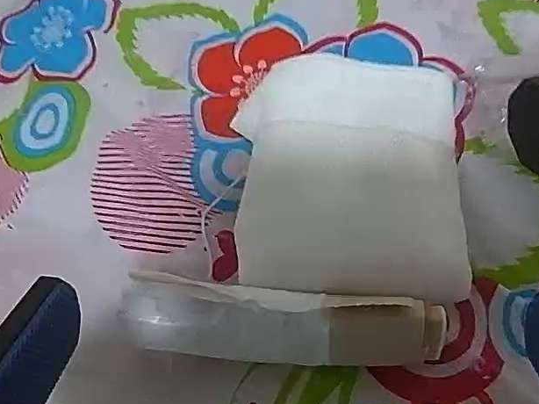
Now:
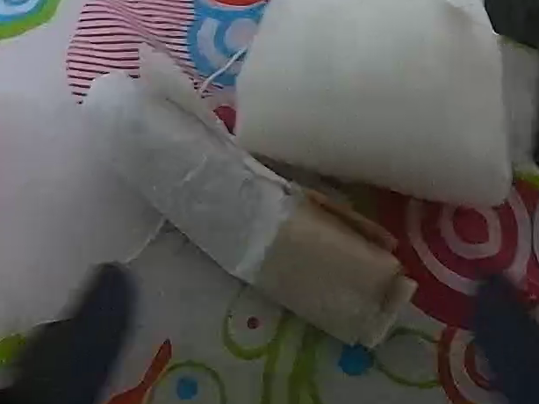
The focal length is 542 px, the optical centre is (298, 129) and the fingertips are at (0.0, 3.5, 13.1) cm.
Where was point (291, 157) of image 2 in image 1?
[279, 283]
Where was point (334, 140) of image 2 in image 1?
[315, 267]
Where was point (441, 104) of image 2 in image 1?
[407, 224]
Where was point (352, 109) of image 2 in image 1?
[324, 238]
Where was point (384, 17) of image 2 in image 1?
[352, 154]
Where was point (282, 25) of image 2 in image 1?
[264, 170]
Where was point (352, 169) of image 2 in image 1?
[332, 287]
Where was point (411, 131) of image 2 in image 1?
[373, 251]
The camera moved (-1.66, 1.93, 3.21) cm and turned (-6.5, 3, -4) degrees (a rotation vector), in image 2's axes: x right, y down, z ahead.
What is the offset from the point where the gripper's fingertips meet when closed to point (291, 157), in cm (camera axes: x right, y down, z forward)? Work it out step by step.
Same point in image 1: (279, 283)
Lens distortion: small
Without the rotation = (279, 283) rotated by (6.5, -3, 4) degrees = (243, 216)
Disparity in y = 216 − 157 = 59 px
Pixels from centre = 216 − 129 = 87 px
Depth = (focal length × move down − pixels from centre × move ahead) ÷ disparity = (542 × 1.93 − 87 × 3.21) ÷ 59 = (1046.06 − 279.27) ÷ 59 = 766.79 ÷ 59 = 13.0 cm
Right of the camera = (x − centre x) × depth ÷ focal length = (291 − 298) × 13.0 ÷ 542 = -0.2 cm
Down from the camera = (y − centre y) × depth ÷ focal length = (157 − 129) × 13.0 ÷ 542 = 0.7 cm
Offset = (right, down, depth) − fingertips = (-0.2, 0.7, 13.0) − (0.0, 3.5, 13.1) = (-0.2, -2.8, -0.1) cm
Would the fingertips close on that exact spot? no
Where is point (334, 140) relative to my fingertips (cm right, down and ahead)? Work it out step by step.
Same point in image 1: (315, 267)
Lens distortion: small
Without the rotation = (315, 267) rotated by (6.5, -3, 4) degrees = (279, 203)
Disparity in y = 203 − 140 = 63 px
Pixels from centre = 203 − 129 = 74 px
Depth = (focal length × move down − pixels from centre × move ahead) ÷ disparity = (542 × 1.93 − 74 × 3.21) ÷ 63 = (1046.06 − 237.54) ÷ 63 = 808.52 ÷ 63 = 12.8 cm
Right of the camera = (x − centre x) × depth ÷ focal length = (334 − 298) × 12.8 ÷ 542 = 0.9 cm
Down from the camera = (y − centre y) × depth ÷ focal length = (140 − 129) × 12.8 ÷ 542 = 0.3 cm
Offset = (right, down, depth) − fingertips = (0.9, 0.3, 12.8) − (0.0, 3.5, 13.1) = (0.9, -3.2, -0.3) cm
Would the fingertips close on that exact spot? no
